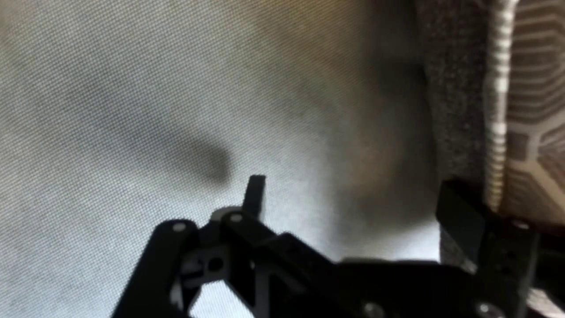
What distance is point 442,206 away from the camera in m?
0.156

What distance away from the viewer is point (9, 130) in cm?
13.8

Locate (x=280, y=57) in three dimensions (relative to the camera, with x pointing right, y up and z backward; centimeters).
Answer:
(-0.3, 5.1, -16.2)

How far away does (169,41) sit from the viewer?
0.146 metres

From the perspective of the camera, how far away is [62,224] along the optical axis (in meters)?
0.152

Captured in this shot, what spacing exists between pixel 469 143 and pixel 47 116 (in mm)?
183

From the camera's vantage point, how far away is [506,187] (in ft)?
0.417

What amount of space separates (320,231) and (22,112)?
16.1 cm

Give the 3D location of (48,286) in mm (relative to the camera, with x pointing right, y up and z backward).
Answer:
(-115, -62, -158)

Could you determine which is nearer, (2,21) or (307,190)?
(2,21)

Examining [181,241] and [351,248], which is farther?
[351,248]

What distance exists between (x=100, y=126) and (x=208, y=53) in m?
0.059

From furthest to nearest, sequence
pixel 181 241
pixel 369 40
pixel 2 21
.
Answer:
pixel 369 40 → pixel 2 21 → pixel 181 241

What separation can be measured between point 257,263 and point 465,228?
0.093m

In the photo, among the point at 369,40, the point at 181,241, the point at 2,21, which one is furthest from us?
the point at 369,40

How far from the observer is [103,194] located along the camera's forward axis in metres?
0.154

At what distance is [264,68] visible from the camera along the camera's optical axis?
0.528ft

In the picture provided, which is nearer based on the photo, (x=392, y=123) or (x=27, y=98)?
(x=27, y=98)

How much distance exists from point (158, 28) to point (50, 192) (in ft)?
0.292

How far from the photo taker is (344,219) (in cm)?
20.4

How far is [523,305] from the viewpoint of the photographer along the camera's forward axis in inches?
2.80

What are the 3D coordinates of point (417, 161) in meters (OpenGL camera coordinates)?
(0.085, -0.002, -0.210)

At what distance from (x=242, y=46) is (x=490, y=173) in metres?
0.121
